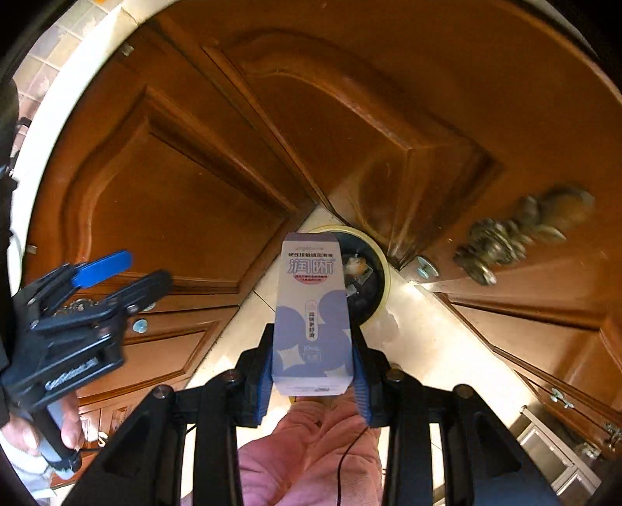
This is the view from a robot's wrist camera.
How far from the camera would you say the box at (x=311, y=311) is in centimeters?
Depth: 11.5 cm.

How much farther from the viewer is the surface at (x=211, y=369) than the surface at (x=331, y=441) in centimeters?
Depth difference is 40.8 cm.

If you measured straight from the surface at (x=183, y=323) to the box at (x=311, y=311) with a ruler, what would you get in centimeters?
Best guess: 54.0 cm.

